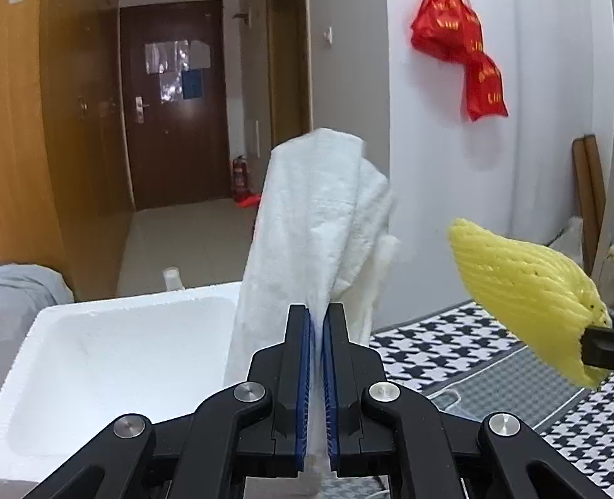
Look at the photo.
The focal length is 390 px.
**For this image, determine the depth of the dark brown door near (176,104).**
About 3.47 m

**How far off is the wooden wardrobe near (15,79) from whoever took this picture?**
About 0.96 m

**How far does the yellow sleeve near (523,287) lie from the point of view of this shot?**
About 0.16 m

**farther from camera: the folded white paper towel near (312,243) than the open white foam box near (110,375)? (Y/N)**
N

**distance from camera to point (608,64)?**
About 1.66 m

